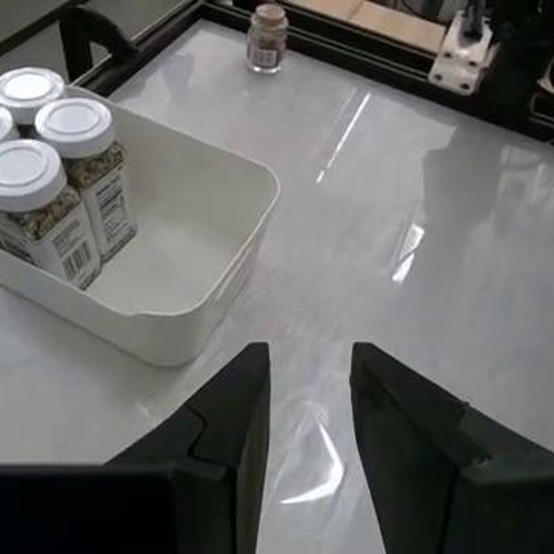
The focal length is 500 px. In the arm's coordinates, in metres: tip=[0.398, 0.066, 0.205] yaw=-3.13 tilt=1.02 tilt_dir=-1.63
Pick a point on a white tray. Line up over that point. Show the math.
White tray: at (177, 246)
Where the gripper would land: (253, 550)
Error right in the picture ≈ -0.062 m
Error up in the picture ≈ 0.206 m
Picture right, in the arm's axes = (cos(yaw), sin(yaw)) = (cos(-3.13), sin(-3.13)) = (-1.000, -0.012)
Picture up, in the arm's axes = (-sin(yaw), cos(yaw)) = (0.012, -1.000)
Move = error right * picture right + error up * picture up = -0.062 * (-1.000, -0.012) + 0.206 * (0.012, -1.000) = (0.064, -0.205) m
Target = tip + move = (0.398, 0.066) + (0.064, -0.205) = (0.462, -0.139) m
Distance to move = sqrt(0.064^2 + (-0.205)^2) = 0.215 m
Lined up before moving (within 0.02 m)? 0.215 >= 0.02, so no
